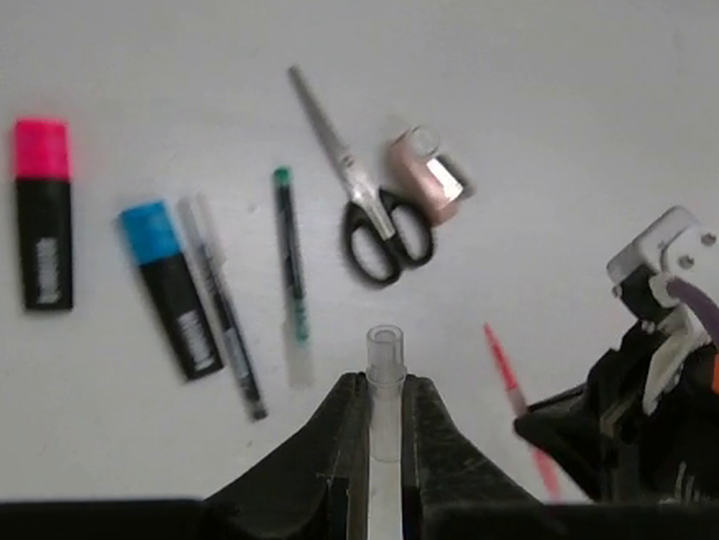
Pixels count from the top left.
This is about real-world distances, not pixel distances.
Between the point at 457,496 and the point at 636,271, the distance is 8.2 inches.
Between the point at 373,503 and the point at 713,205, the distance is 16.2 inches.
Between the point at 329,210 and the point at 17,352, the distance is 7.8 inches.
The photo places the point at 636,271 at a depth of 10.1 inches.
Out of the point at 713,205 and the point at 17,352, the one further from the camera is the point at 713,205.
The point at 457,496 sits 3.0 inches from the camera.
